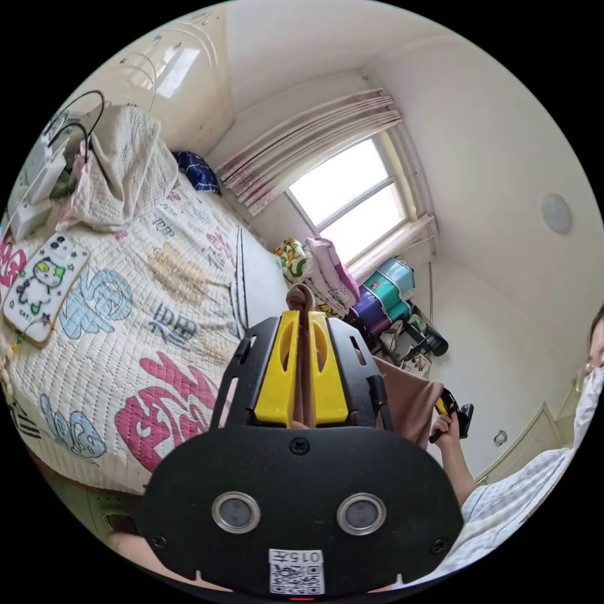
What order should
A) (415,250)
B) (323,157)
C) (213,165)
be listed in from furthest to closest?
(415,250) → (323,157) → (213,165)

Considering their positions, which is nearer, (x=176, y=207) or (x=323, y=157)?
(x=176, y=207)

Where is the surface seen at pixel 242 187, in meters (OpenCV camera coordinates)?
(-0.755, -1.458, 1.763)

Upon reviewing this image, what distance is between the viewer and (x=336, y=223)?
9.141 ft

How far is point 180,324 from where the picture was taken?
1.153 feet

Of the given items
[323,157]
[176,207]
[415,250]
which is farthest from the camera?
[415,250]

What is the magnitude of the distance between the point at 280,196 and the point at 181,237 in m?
1.97

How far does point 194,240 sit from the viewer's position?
0.63 m

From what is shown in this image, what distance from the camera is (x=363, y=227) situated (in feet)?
9.71

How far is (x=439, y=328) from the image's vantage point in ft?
9.18

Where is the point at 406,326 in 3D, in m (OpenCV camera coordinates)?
(1.828, 0.325, 2.863)

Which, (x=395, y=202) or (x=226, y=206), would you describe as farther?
(x=395, y=202)

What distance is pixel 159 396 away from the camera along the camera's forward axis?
0.648 feet

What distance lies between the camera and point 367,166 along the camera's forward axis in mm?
2299

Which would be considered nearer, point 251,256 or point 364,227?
point 251,256

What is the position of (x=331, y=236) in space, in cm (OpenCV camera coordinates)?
(45.4, -123.5, 290.7)

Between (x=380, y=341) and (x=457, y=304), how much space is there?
1829mm

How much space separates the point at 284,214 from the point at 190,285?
85.09 inches

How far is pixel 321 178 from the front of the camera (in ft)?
7.43

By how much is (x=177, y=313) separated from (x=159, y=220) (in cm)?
40.9

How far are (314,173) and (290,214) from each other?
0.79 metres

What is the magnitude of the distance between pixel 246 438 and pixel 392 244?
11.603ft

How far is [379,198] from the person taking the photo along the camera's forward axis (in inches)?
106.23
